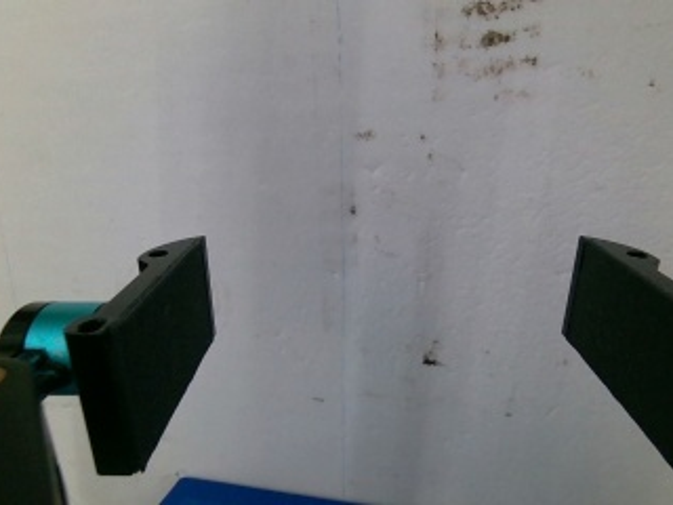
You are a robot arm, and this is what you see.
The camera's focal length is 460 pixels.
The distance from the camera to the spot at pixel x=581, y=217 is 17.8 cm.
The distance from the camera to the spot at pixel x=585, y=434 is 19.8 cm.
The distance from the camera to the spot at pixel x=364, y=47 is 18.1 cm.
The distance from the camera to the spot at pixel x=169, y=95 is 20.2 cm.
